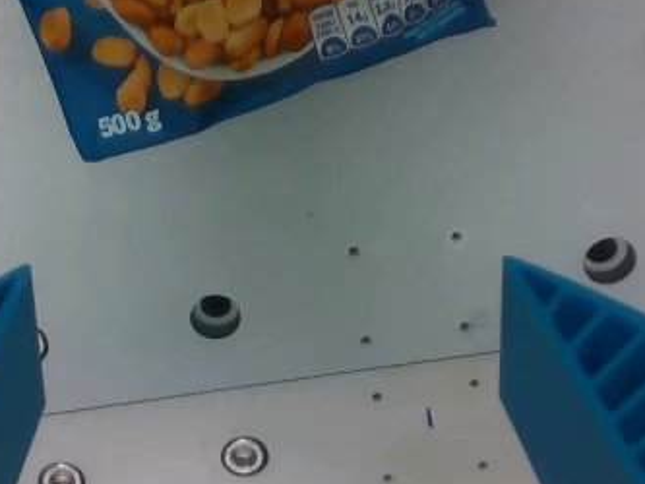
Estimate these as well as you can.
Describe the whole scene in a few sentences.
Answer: A pale grey surface with several holes and round metal fittings is seen from above, with a seam running across it. A bag with pictures of peanuts on it lies at the top, partly out of view. Blue gripper fingers show at the left and right edges.
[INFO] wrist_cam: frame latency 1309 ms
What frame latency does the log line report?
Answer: 1309 ms
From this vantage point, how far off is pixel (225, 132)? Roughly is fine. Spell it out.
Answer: Seventeen inches.
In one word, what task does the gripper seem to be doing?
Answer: Grasping
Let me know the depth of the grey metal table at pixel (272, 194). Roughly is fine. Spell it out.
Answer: Seventeen inches.
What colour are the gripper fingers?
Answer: The gripper fingers are blue.
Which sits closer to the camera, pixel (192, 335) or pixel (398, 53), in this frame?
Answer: Pixel (398, 53).
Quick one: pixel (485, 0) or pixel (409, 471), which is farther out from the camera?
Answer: Pixel (409, 471).
